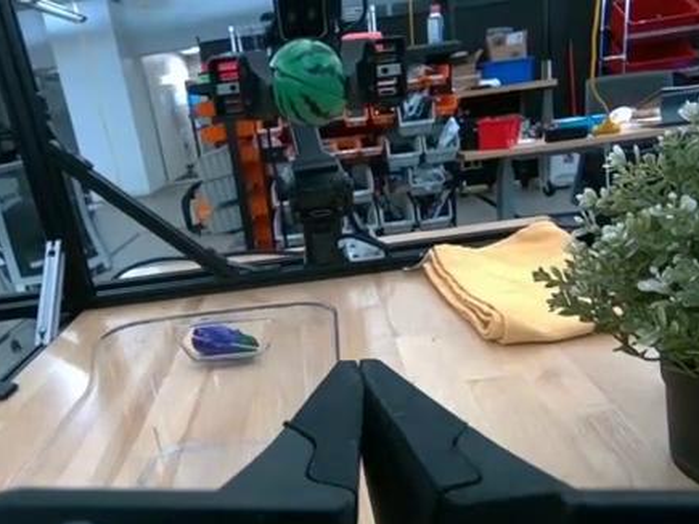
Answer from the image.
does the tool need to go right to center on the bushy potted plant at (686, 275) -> Yes.
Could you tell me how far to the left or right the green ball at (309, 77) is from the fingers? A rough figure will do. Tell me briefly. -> 1 centimeter left.
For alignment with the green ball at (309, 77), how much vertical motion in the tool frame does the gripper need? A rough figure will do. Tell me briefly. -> A correction of 7 centimeters up.
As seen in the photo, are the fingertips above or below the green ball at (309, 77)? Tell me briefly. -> In the photo, the fingertips are below the green ball at (309, 77).
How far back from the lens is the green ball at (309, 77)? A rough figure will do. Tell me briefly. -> About 37 centimeters.
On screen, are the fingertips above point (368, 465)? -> Yes.
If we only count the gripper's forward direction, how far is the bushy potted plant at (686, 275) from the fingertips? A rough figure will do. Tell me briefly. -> 12 centimeters from the fingertips.
